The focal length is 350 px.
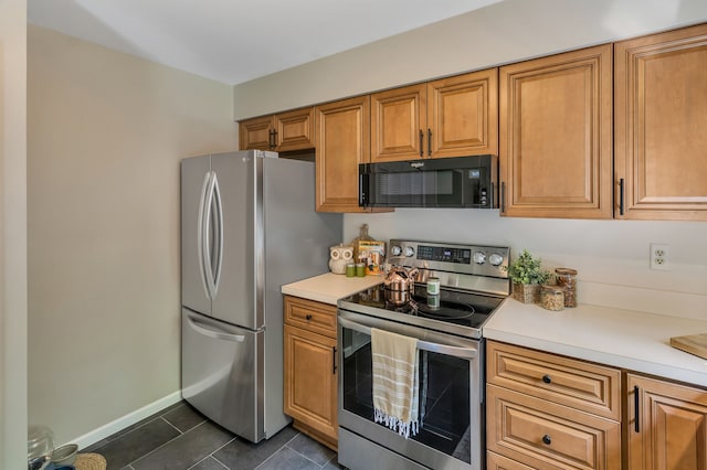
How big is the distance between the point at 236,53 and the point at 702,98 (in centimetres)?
229

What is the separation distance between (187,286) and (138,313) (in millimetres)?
323

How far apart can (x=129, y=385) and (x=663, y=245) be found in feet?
9.95

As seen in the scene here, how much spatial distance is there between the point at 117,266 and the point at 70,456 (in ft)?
3.24

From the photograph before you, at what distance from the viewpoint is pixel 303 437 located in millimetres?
2125

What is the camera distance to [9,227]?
1.23 m

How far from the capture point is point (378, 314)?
5.56 ft

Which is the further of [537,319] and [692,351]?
[537,319]

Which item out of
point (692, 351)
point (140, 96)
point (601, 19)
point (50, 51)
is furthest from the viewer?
point (140, 96)

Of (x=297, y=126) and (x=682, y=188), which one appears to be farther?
(x=297, y=126)

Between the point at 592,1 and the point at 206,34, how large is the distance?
1.88 m

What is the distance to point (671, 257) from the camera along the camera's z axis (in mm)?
1576

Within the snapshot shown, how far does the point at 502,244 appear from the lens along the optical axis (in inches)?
78.7

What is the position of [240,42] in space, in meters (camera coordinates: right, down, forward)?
(-0.66, -1.12, 2.04)

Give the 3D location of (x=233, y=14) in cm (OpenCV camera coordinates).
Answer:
(-60, -110, 175)

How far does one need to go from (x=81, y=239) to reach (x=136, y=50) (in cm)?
117

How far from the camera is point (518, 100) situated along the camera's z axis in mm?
1652

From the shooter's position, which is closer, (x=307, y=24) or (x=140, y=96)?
(x=307, y=24)

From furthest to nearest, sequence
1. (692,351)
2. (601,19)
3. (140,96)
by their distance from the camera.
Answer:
(140,96)
(601,19)
(692,351)

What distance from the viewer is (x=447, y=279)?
2.12 metres

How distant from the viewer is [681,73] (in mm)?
1335

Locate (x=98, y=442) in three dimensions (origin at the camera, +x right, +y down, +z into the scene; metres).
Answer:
(-1.50, 1.23, 2.07)

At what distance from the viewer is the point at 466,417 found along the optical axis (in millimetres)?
1487
